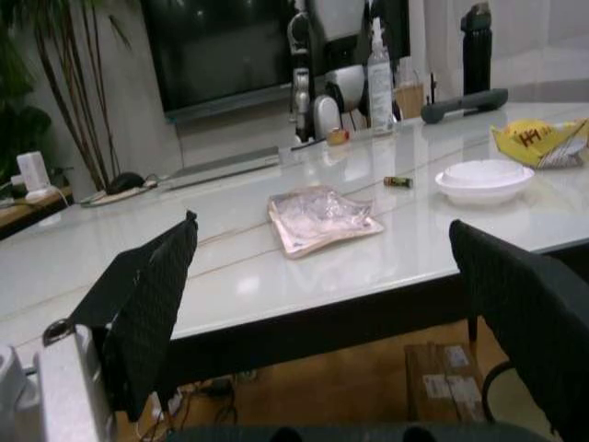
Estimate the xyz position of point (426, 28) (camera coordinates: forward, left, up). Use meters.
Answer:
(2.086, -0.976, 1.037)

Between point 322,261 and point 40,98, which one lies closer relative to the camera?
point 322,261

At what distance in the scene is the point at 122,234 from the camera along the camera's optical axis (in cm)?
47.0

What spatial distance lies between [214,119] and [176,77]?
1.170 feet

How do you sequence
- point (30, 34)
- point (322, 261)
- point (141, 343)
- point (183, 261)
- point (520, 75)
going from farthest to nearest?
point (30, 34), point (520, 75), point (322, 261), point (183, 261), point (141, 343)

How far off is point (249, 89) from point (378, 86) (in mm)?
1699

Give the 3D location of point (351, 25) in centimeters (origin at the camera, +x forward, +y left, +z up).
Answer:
(101.3, -21.3, 50.8)

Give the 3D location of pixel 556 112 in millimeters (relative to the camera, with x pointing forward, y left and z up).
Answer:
(571, -522, 162)

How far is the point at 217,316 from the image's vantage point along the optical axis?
0.235 m

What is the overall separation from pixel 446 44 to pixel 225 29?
4.969ft

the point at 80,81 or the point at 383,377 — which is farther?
the point at 80,81

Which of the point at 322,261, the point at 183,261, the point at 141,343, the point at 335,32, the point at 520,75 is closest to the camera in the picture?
the point at 141,343

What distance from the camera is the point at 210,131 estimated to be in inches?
95.66

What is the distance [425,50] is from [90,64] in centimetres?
245.0

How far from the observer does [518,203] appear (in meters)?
0.283

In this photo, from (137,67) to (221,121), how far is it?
69.8 cm

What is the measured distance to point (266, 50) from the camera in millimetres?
2213

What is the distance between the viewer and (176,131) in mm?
2427

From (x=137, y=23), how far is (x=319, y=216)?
2.489 metres

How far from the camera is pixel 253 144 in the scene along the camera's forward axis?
8.039 ft

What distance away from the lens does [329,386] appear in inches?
48.20

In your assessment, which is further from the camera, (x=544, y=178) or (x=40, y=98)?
(x=40, y=98)

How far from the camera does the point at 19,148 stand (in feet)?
6.821
